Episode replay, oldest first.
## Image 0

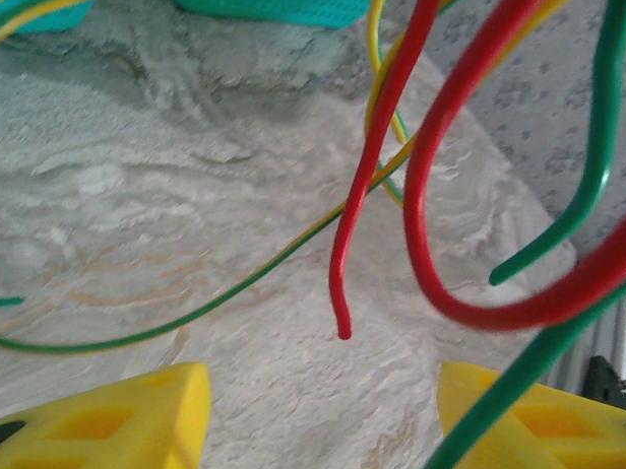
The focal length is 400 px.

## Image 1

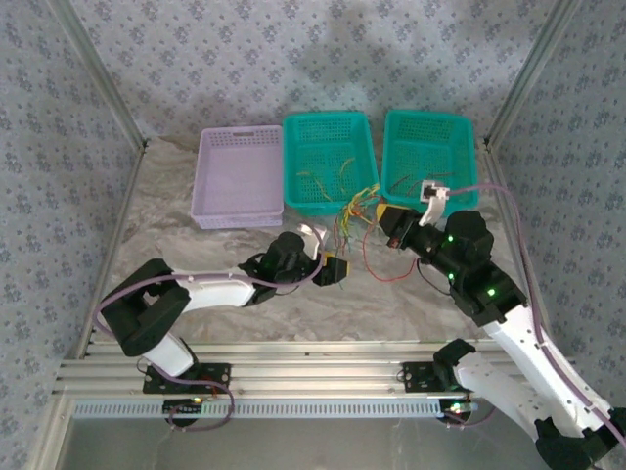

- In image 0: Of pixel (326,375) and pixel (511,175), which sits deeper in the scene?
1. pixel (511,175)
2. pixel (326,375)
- 1.
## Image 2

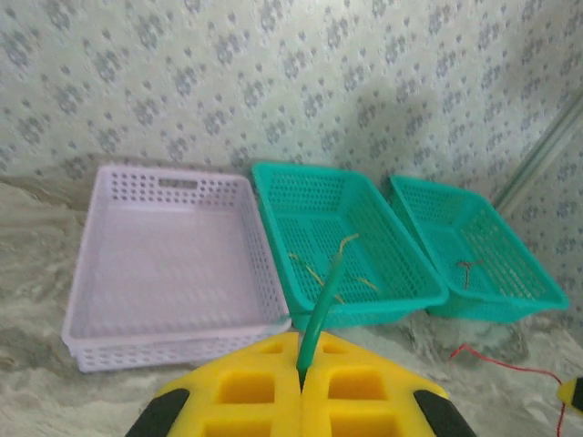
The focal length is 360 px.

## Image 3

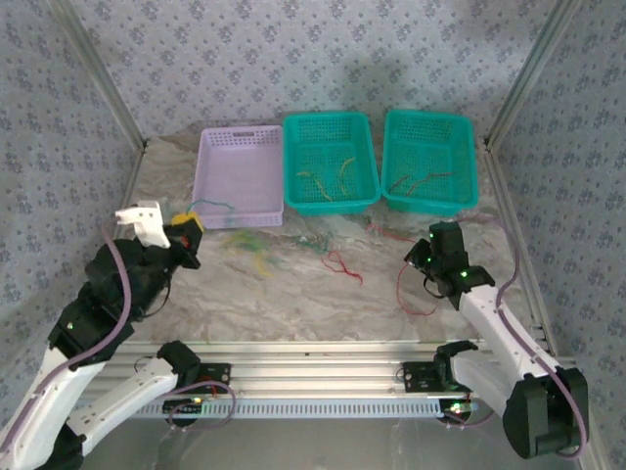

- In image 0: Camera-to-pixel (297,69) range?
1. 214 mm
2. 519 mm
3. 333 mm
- 3.
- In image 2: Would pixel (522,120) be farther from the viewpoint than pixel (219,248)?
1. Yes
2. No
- 1.
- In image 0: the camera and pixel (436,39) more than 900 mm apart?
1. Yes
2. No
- 2.
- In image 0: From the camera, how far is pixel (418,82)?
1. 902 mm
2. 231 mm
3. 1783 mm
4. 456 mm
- 4.
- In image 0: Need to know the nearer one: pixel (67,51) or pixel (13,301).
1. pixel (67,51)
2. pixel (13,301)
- 2.
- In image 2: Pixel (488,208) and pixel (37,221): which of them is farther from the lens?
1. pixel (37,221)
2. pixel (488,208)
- 2.
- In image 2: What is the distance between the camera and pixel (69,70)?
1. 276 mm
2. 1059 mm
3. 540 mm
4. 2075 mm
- 3.
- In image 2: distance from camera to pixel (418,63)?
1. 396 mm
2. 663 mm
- 2.
